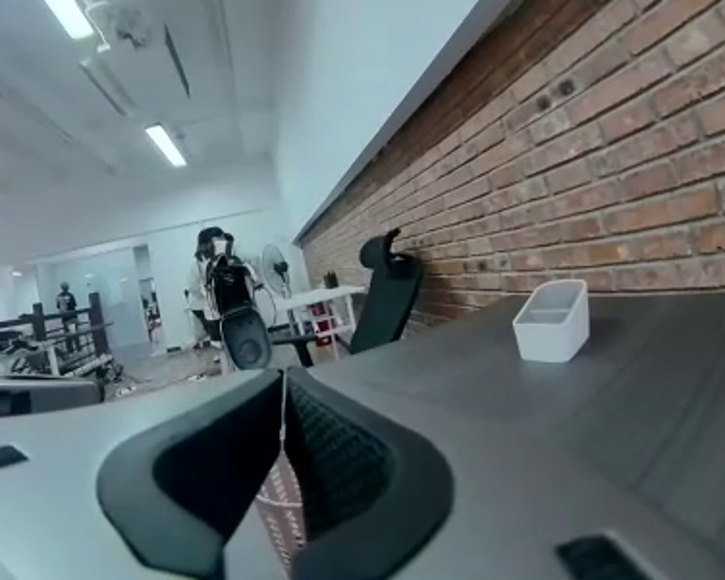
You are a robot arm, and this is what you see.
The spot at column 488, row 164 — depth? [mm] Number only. 817
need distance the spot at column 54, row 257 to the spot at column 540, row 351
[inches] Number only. 248.9
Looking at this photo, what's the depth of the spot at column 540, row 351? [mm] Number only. 456
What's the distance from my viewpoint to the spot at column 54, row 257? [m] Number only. 3.329
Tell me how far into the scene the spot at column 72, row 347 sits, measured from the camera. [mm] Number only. 3277
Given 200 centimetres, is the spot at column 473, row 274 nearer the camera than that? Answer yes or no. Yes
